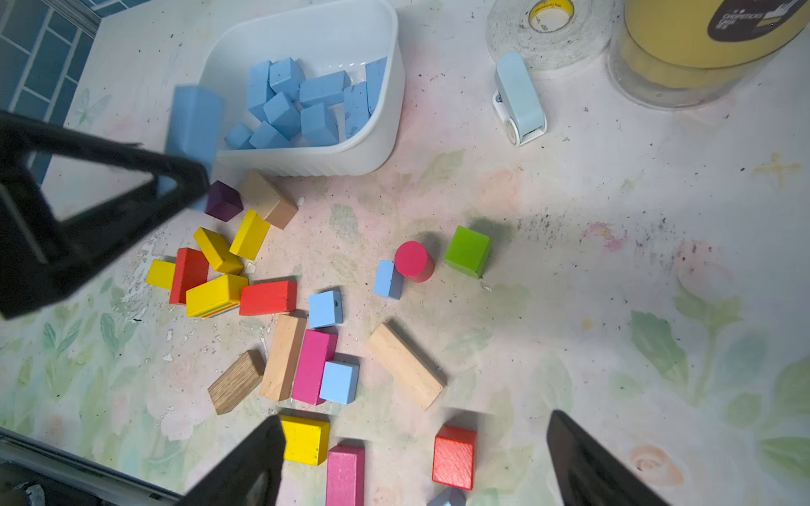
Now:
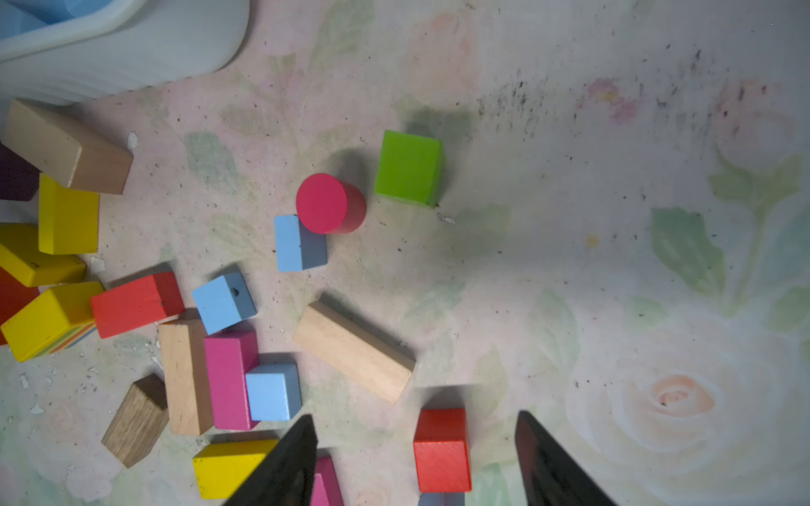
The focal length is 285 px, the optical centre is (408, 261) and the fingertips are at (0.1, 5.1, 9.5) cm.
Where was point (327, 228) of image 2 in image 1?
[410, 274]
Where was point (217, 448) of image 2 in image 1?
[285, 417]
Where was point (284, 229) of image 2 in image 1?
[383, 269]
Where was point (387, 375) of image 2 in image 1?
[425, 386]
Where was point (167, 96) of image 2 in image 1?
[330, 182]
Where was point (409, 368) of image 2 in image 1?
[442, 385]
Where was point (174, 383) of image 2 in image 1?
[274, 357]
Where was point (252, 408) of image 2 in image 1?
[322, 389]
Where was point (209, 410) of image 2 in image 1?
[290, 384]
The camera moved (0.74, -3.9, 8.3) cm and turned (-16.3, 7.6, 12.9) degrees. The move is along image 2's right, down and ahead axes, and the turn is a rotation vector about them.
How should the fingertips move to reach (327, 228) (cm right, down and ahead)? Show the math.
Same point in image 1: (410, 274)
Lens distortion: small
With the camera's turn undone = (410, 274) rotated by (16.3, -7.6, -12.9) degrees = (365, 196)
Parallax in x = 365 − 327 = 38 px
Pixels from centre = 365 − 408 = -43 px
Depth = (focal length × move right − pixels from centre × move ahead) / parallax = (285 × 0.74 − (-43) × 8.3) / 38 = (210.9 − (-356.9)) / 38 = 567.8 / 38 = 14.9 cm
Right of the camera = (x − centre x) × depth / focal length = (327 − 408) × 14.9 / 285 = -4.2 cm
Down from the camera = (y − centre y) × depth / focal length = (228 − 261) × 14.9 / 285 = -1.7 cm
Offset = (right, down, depth) − fingertips = (-4.2, -1.7, 14.9) − (0.1, 5.1, 9.5) = (-4.3, -6.8, 5.4) cm
Between the fingers? no
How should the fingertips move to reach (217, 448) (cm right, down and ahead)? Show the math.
Same point in image 1: (285, 417)
Lens distortion: small
With the camera's turn undone = (285, 417) rotated by (16.3, -7.6, -12.9) degrees = (283, 355)
Parallax in y = 355 − 448 = -93 px
Pixels from centre = 355 − 261 = 94 px
Depth = (focal length × move down − pixels from centre × move ahead) / parallax = (285 × (-3.9) − 94 × 8.3) / (-93) = (-1111.5 − 780.2) / (-93) = -1891.7 / (-93) = 20.3 cm
Right of the camera ≈ -13.7 cm
Down from the camera ≈ 12.4 cm
Offset = (right, down, depth) − fingertips = (-13.7, 12.4, 20.3) − (0.1, 5.1, 9.5) = (-13.8, 7.3, 10.8) cm
Between the fingers? no
